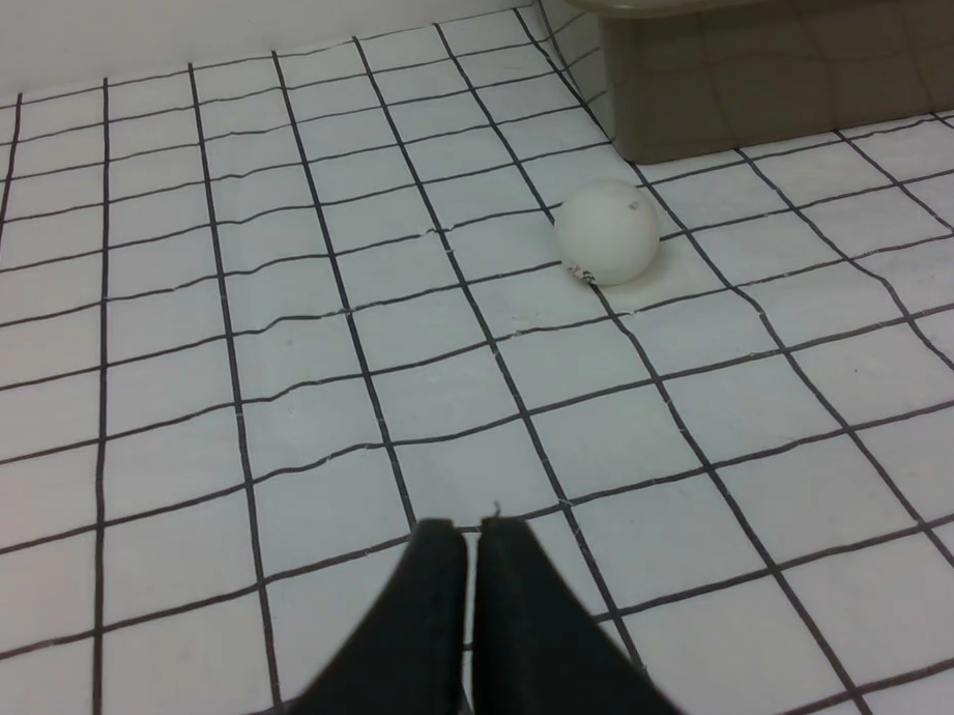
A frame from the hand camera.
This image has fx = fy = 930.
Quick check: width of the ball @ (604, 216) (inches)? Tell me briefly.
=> The ball @ (604, 216) measures 1.5 inches across.
